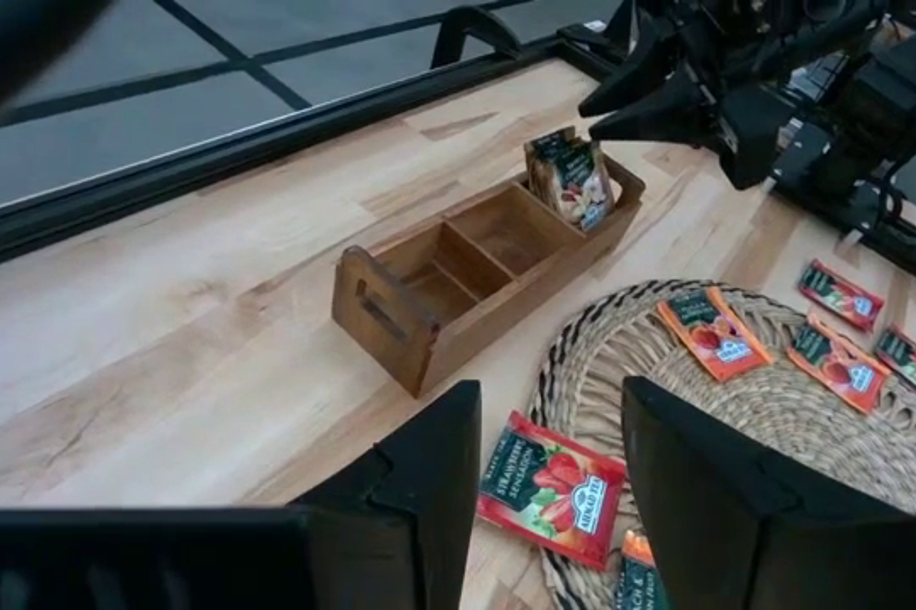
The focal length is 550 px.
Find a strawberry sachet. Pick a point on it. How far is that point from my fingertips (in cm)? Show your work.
Where the fingertips would meet: pixel (556, 405), depth ≈ 11.0 cm
Strawberry sachet: pixel (548, 483), depth ≈ 29.3 cm
Forward = object depth - fingertip depth = 29.3 - 11.0 = 18.3 cm
Right of the fingertips ≈ 1.3 cm
Down from the fingertips ≈ 7.4 cm
Straight-line distance = sqrt(forward^2 + right^2 + down^2) = sqrt(18.3^2 + 1.3^2 + 7.4^2) = 19.8 cm
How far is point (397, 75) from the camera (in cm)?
210.2
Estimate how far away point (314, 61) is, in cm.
200.5
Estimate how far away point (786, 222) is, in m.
0.581
